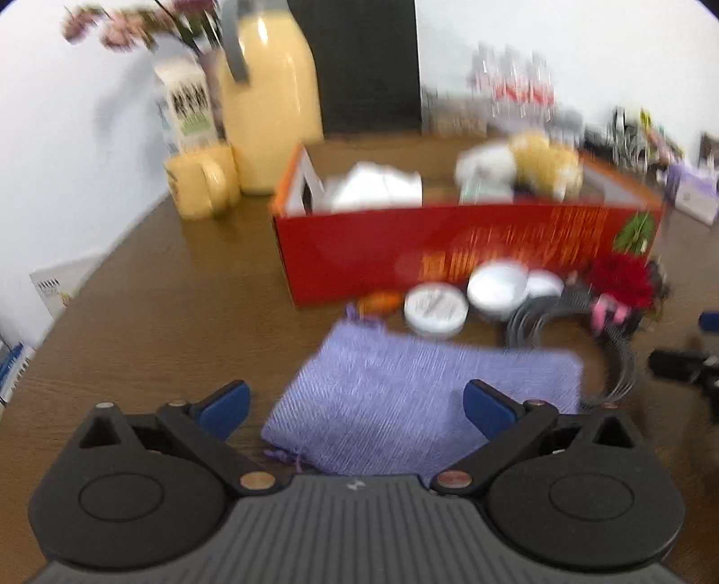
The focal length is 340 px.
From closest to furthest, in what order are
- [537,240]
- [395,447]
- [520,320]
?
[395,447]
[520,320]
[537,240]

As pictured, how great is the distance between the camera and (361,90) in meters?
0.48

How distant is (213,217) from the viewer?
1.272ft

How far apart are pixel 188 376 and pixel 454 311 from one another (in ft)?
0.56

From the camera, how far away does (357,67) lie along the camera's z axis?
455 mm

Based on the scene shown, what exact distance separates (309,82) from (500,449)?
0.47 metres

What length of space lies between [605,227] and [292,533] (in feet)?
0.90

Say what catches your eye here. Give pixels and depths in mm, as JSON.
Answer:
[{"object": "purple cloth pouch", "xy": [418, 404], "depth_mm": 155}]

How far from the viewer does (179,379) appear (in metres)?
0.19

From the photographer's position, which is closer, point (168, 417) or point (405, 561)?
point (405, 561)

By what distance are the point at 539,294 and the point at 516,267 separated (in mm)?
27

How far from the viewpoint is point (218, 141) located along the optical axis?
1.577 ft

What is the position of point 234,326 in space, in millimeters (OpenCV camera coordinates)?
(-85, 18, 223)

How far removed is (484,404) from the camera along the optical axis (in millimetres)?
114

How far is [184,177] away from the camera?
35.6cm

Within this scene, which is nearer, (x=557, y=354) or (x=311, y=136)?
(x=557, y=354)

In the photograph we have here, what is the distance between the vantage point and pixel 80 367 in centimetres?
19.7

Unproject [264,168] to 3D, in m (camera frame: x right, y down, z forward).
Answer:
(-0.123, -0.175, 0.412)
